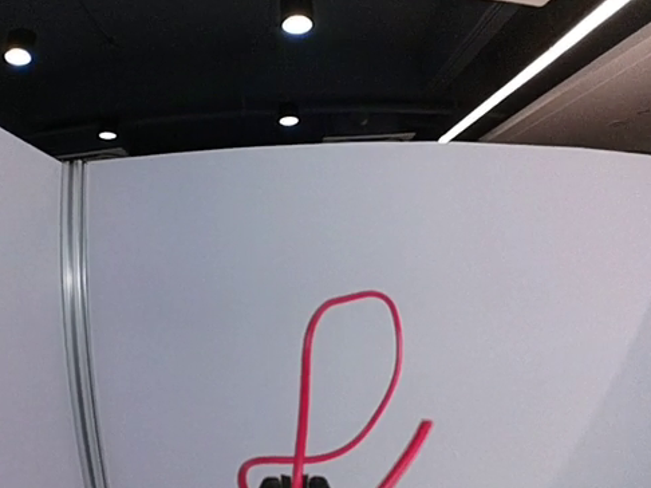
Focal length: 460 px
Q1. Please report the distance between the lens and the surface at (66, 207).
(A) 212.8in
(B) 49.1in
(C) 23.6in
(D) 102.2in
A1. C

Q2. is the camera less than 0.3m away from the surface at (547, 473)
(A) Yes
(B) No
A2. B

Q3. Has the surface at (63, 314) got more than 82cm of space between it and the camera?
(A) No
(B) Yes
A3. A

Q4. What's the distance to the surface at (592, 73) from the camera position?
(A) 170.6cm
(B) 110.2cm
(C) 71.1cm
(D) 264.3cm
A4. D

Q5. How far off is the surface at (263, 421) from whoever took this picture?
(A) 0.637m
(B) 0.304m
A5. A

